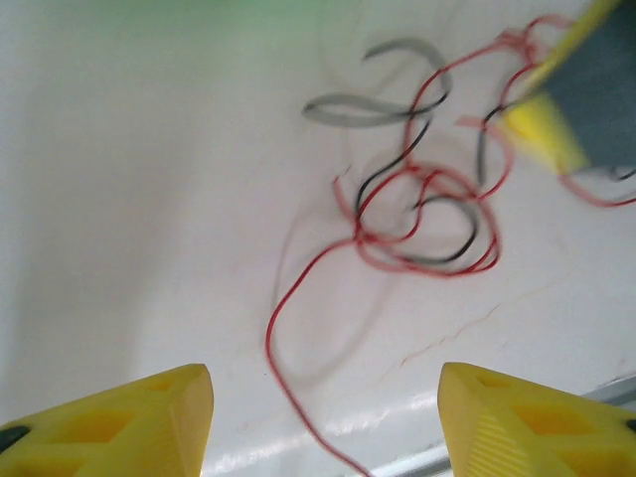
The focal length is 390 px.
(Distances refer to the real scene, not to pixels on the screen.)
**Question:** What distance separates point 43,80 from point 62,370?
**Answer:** around 0.209 m

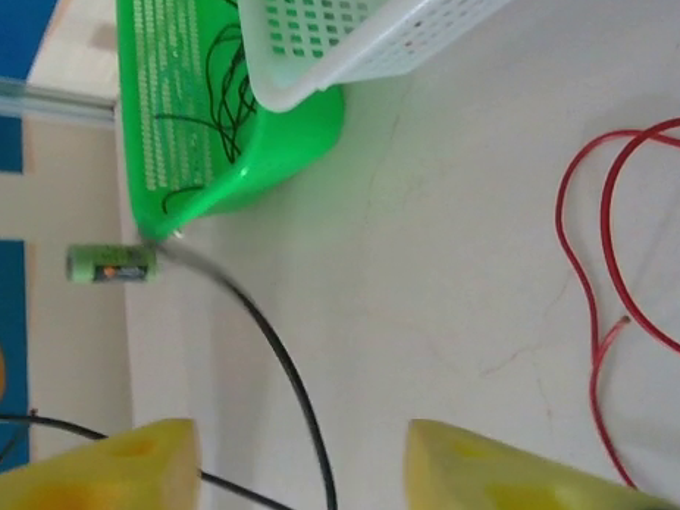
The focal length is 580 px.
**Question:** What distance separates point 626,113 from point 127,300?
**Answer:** around 0.733 m

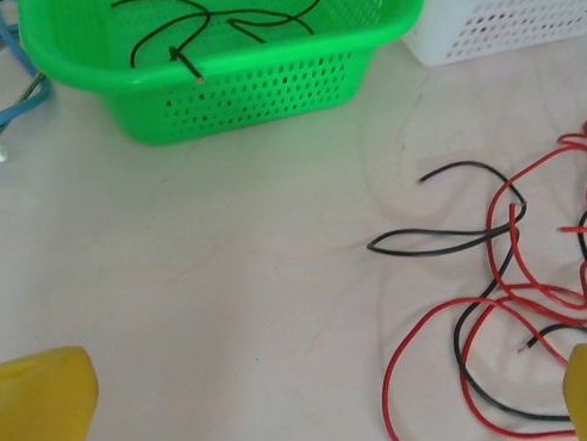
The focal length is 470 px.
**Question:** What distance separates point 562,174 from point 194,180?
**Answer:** around 0.282 m

